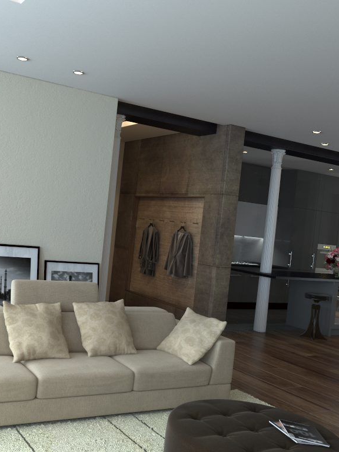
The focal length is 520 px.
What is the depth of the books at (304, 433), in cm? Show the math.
Opposite edges: (279, 420), (329, 445)
Actual span ≈ 33.4 cm
Span in the image = √((329 - 279)² + (445 - 420)²) = 56 px
Distance from the camera = focal length × actual span / span in the image = 520 × 33.4 / 56 = 310.1 cm
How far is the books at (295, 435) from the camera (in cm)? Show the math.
Opposite edges: (269, 421), (329, 445)
Actual span ≈ 39.0 cm
Span in the image = √((329 - 269)² + (445 - 421)²) = 65 px
Distance from the camera = focal length × actual span / span in the image = 520 × 39.0 / 65 = 312.0 cm
